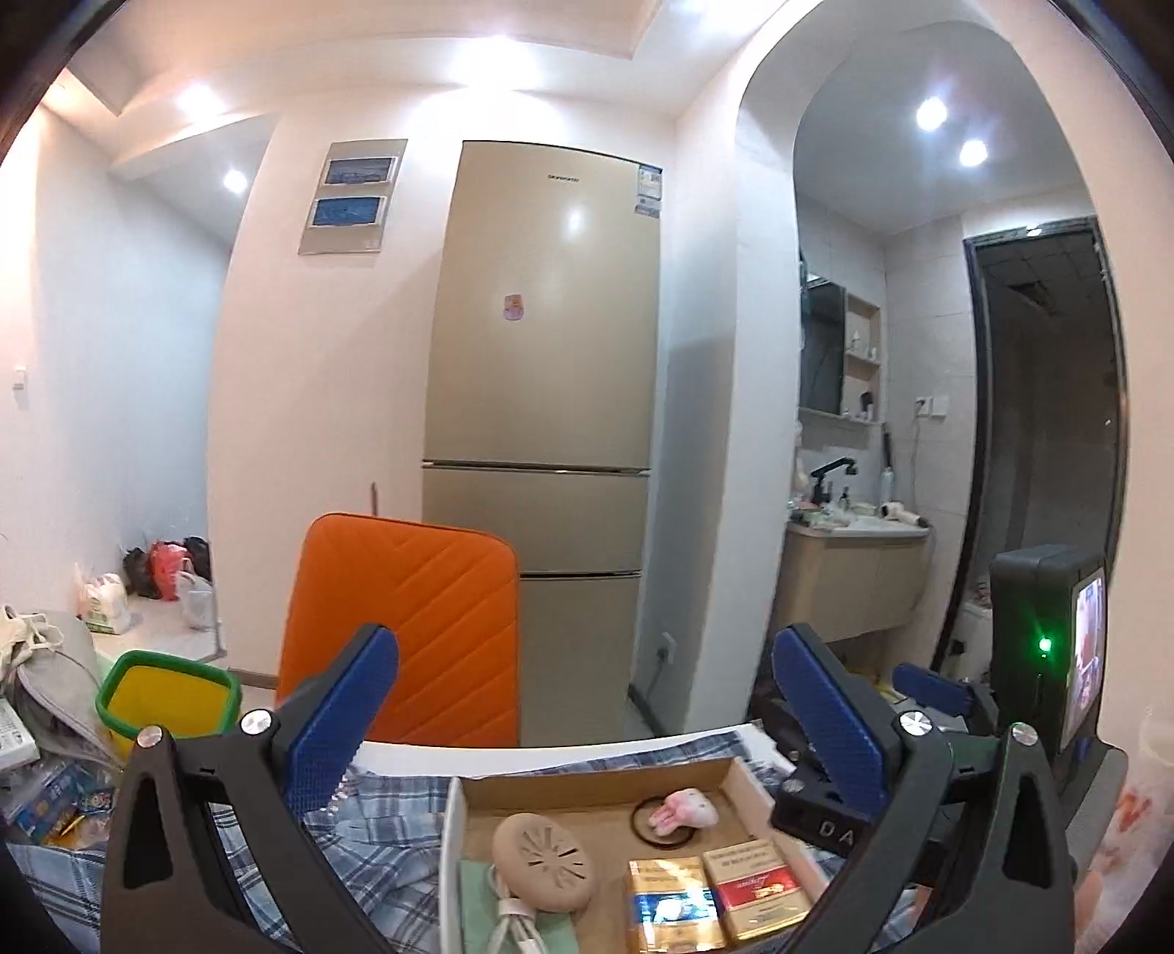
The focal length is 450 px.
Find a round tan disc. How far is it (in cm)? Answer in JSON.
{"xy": [540, 859], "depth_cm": 22.1}
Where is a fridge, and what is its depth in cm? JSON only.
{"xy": [544, 329], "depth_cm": 95.0}
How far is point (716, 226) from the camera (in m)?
1.213
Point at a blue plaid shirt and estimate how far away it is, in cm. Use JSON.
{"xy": [376, 836], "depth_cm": 24.2}
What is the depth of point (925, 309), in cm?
155.7
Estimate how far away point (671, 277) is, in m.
1.521
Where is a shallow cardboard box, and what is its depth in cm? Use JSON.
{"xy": [593, 803], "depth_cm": 31.3}
